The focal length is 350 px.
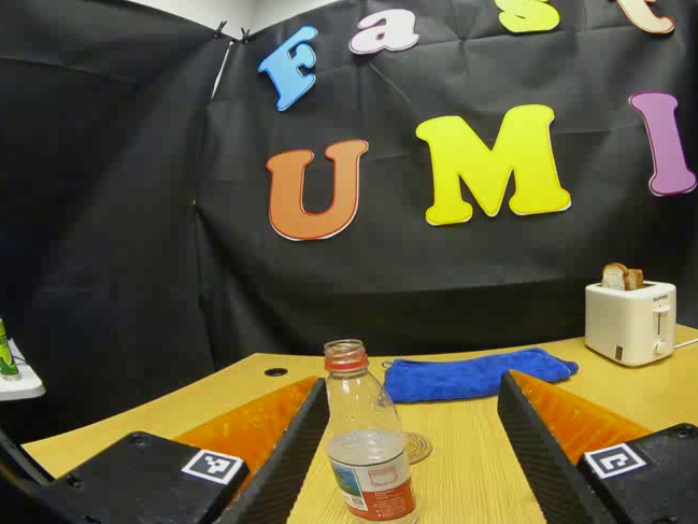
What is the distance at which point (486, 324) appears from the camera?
69.2 centimetres

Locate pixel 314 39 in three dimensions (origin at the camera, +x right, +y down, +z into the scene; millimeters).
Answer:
(-167, -871, 971)

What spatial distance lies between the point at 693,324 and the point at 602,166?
1.654 feet

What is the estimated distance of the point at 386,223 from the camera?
2.559 feet

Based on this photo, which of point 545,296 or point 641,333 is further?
point 545,296

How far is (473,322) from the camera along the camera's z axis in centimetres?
70.2

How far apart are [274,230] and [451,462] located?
74.7 cm

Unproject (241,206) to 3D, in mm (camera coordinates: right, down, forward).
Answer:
(-315, -175, 948)

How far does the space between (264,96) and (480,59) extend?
2.300 feet

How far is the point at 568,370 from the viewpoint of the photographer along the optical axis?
44.8 centimetres

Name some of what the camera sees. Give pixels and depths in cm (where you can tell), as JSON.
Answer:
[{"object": "clear water bottle", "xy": [371, 452]}, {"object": "blue cloth", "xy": [479, 373], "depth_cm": 52.4}, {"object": "round coaster", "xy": [419, 445], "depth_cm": 36.1}, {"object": "white toaster", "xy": [630, 323], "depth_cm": 40.3}]

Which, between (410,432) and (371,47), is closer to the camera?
(410,432)

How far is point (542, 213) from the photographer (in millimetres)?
641

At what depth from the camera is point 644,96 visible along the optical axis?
0.515m

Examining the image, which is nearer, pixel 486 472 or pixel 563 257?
pixel 486 472

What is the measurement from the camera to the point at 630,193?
1.824 feet

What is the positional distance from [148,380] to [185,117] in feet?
3.000

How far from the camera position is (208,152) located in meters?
1.026
